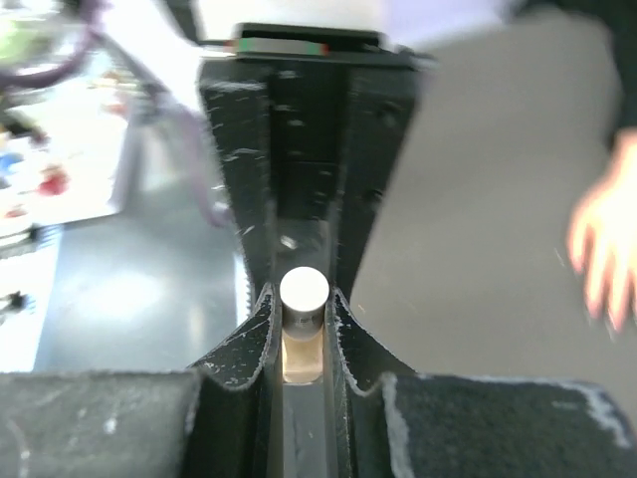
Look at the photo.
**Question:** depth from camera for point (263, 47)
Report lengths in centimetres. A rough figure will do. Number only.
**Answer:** 12

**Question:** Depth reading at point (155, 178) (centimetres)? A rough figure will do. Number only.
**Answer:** 68

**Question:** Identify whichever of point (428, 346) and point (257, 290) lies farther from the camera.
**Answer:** point (428, 346)

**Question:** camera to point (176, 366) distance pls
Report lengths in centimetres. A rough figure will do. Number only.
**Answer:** 53

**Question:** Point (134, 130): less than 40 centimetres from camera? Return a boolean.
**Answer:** false

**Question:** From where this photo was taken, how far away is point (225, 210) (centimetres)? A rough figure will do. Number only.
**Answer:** 61

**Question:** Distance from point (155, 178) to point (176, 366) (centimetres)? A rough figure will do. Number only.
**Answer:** 33

